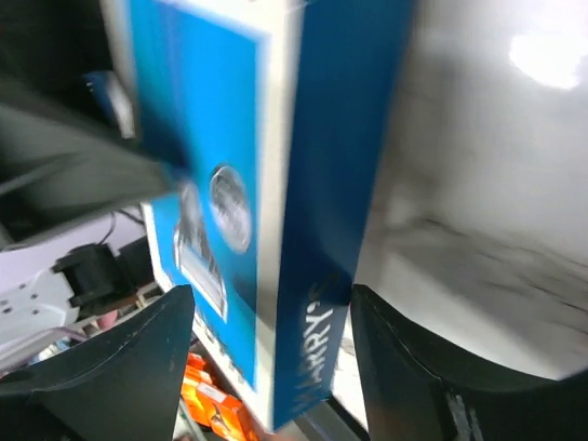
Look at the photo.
Query: Pick the farther one: the point at (223,311) or the point at (475,18).
Result: point at (223,311)
Query: If I drew a straight line from the point at (546,150) to the point at (22,210), how long would it be, in meters? Number only.
Result: 0.182
Query: farther from camera: the point at (22,210) or the point at (546,150)?
Result: point at (22,210)
Query: the point at (378,59) vs the point at (37,12), which is further away
Result: point at (37,12)
Query: Guess how far the point at (430,341) is from the lens. [meters] Number only.
Result: 0.091
Query: What's the length of the vector from the point at (37,12) to the point at (430,341), in meters? Number only.
Result: 0.212
